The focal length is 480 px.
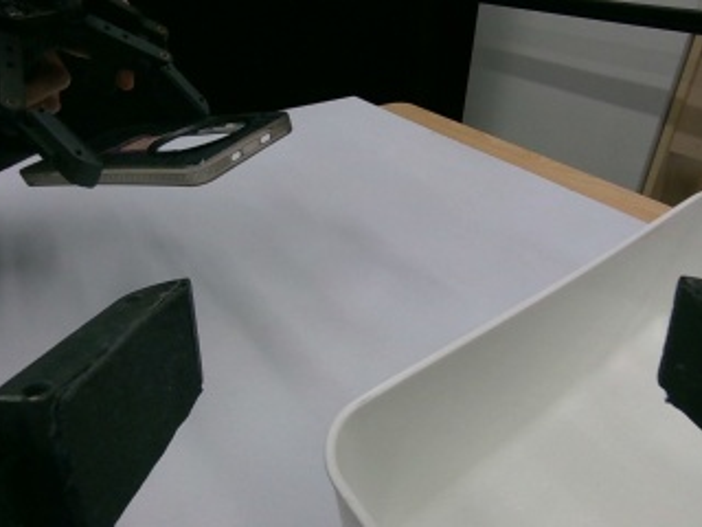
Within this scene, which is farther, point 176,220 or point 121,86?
point 176,220

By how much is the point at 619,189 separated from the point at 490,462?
1.333 feet

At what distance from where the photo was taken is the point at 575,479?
0.217 metres

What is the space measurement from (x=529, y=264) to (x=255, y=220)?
0.239 meters

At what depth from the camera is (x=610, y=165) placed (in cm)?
150.7

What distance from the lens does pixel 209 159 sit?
0.226 m

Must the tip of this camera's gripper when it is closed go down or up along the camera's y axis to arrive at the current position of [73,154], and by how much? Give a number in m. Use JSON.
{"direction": "up", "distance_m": 0.060}

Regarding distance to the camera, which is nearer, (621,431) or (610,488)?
(610,488)

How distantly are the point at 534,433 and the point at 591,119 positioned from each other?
1540mm

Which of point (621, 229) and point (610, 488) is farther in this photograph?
point (621, 229)

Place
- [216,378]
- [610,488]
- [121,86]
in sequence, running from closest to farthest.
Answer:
[610,488] < [216,378] < [121,86]

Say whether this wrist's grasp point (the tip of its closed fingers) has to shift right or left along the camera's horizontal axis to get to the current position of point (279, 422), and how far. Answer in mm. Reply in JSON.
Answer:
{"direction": "left", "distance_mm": 54}

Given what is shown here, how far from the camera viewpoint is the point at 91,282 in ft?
1.192

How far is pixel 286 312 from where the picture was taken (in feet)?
1.078

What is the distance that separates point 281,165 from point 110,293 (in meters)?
0.247

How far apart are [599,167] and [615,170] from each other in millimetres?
50

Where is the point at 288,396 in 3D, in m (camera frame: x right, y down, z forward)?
(-0.034, 0.074, 0.269)

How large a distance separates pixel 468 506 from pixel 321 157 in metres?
0.428

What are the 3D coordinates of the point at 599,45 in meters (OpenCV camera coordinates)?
(0.761, -0.668, 1.396)

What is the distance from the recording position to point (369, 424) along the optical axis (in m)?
0.151

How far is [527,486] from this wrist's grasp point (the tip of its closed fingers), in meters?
0.156

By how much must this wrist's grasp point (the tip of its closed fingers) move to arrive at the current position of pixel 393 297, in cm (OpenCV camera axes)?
(1.4, 1.8, 22.7)

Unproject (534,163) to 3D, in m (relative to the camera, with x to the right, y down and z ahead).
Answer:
(0.228, -0.124, 0.577)

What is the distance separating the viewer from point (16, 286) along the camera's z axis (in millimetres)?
360

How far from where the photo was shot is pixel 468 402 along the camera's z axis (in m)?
0.187

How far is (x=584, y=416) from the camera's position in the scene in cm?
24.5

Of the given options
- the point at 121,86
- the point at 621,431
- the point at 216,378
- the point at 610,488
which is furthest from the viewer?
the point at 121,86
